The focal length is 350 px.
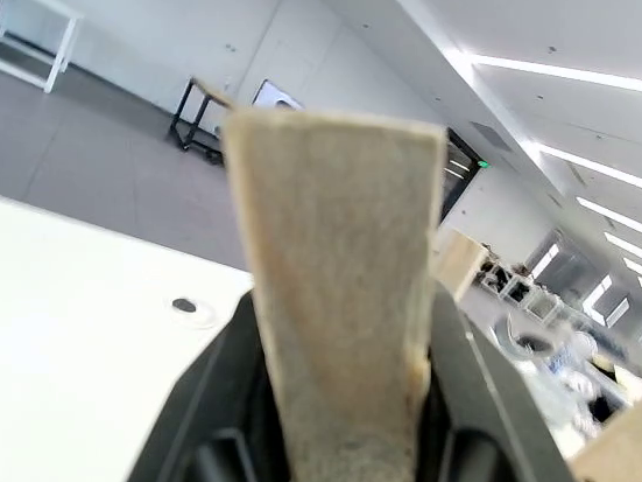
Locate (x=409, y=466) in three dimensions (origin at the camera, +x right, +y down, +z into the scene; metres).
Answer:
(0.015, 0.039, 0.059)

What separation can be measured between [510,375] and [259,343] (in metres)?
0.041

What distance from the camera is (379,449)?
5.8 cm

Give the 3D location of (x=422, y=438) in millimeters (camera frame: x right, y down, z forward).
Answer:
(17, 33, 57)

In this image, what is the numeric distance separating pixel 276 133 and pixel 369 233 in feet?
0.065

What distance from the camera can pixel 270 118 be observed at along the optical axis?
0.050 m

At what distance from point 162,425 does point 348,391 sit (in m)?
0.029

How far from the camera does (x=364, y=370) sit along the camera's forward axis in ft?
0.180

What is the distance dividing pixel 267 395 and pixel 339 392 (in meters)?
0.012

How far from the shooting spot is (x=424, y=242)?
54 millimetres

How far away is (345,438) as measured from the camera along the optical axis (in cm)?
5.8

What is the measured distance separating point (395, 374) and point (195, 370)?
0.033 meters

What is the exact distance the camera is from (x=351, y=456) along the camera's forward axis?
59 millimetres

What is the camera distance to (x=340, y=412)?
57mm

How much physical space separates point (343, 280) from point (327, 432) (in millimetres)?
26

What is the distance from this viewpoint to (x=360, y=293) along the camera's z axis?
0.178 feet

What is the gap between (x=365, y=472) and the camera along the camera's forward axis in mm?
60

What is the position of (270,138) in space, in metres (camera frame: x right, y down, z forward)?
(-0.007, -0.014, 0.050)
